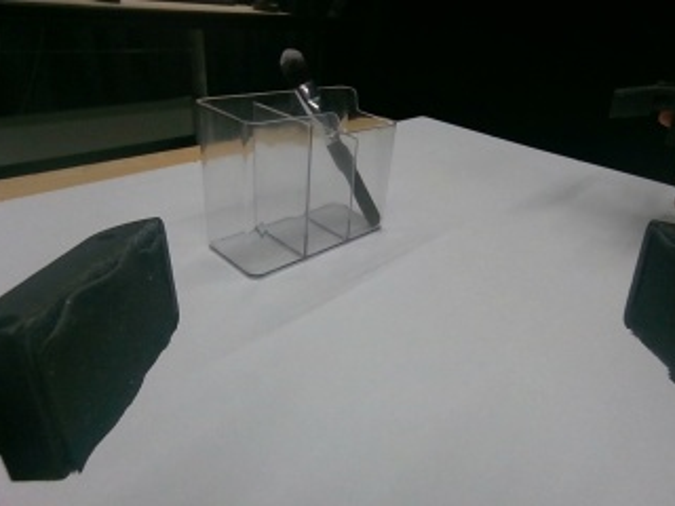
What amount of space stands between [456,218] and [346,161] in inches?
5.71

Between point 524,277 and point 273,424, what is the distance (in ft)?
0.705

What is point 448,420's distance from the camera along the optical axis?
0.681 ft

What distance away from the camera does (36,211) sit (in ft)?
1.201

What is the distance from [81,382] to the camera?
64 mm

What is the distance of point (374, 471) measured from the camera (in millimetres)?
183

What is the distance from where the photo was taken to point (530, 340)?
26.2cm

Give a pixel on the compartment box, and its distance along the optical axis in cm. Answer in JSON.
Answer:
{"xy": [294, 180], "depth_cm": 28.7}

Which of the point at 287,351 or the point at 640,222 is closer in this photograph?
the point at 287,351

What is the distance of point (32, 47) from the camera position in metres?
1.526

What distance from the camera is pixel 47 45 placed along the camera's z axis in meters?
1.551

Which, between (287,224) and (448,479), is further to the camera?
(287,224)

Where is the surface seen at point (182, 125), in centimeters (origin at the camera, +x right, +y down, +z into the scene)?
(-62.9, -52.1, 191.6)

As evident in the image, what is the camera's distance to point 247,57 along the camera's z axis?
1979 millimetres

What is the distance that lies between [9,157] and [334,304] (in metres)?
1.660

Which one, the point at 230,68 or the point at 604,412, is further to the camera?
the point at 230,68

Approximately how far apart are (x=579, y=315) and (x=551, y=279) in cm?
4.3

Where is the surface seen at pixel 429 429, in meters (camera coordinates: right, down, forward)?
(0.042, 0.079, 0.203)
